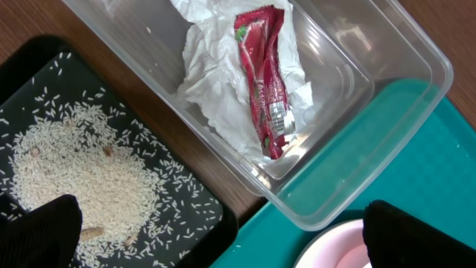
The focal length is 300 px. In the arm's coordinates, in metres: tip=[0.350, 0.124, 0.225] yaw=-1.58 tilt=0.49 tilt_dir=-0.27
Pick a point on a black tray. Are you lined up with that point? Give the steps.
Black tray: pixel (2, 116)
Where the gripper would land: (194, 140)
Error right in the picture ≈ -0.195 m
Error up in the picture ≈ 0.024 m
Picture right, in the arm's axes = (cos(yaw), sin(yaw)) = (cos(-1.58), sin(-1.58)) = (-0.009, -1.000)
Picture up, in the arm's axes = (-sin(yaw), cos(yaw)) = (1.000, -0.009)
Move = error right × picture right + error up × picture up = -0.195 × (-0.009, -1.000) + 0.024 × (1.000, -0.009) = (0.026, 0.195) m
New position = tip + move = (0.350, 0.124) + (0.026, 0.195) = (0.376, 0.319) m
Length of the move = √(0.026² + 0.195²) = 0.197 m
Lined up (within 0.02 m)? 0.197 ≥ 0.02, so no
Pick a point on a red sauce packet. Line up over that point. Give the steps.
Red sauce packet: pixel (258, 23)
Where the gripper would land: (194, 140)
Error right in the picture ≈ 0.055 m
Error up in the picture ≈ 0.114 m
Picture right, in the arm's axes = (cos(yaw), sin(yaw)) = (cos(-1.58), sin(-1.58)) = (-0.009, -1.000)
Picture up, in the arm's axes = (-sin(yaw), cos(yaw)) = (1.000, -0.009)
Move = error right × picture right + error up × picture up = 0.055 × (-0.009, -1.000) + 0.114 × (1.000, -0.009) = (0.114, -0.056) m
New position = tip + move = (0.350, 0.124) + (0.114, -0.056) = (0.464, 0.068) m
Length of the move = √(0.114² + (-0.056)²) = 0.127 m
Lined up before moving (within 0.02 m)? 0.127 ≥ 0.02, so no
